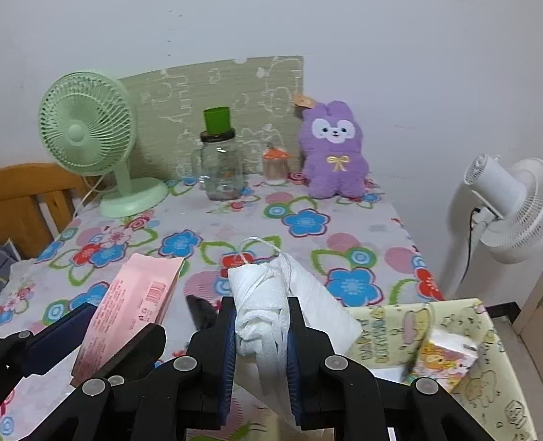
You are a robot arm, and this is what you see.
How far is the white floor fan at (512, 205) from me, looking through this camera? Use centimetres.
Approximately 53.8 cm.
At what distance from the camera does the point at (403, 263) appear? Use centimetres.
That's 41.1 cm.
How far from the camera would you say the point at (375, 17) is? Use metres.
About 0.526 m from the camera.
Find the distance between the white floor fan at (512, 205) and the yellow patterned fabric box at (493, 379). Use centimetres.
Around 57.4 cm, point to point.
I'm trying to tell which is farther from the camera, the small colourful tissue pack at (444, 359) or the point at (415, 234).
The point at (415, 234).
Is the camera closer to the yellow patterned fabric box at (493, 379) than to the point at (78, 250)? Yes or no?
Yes
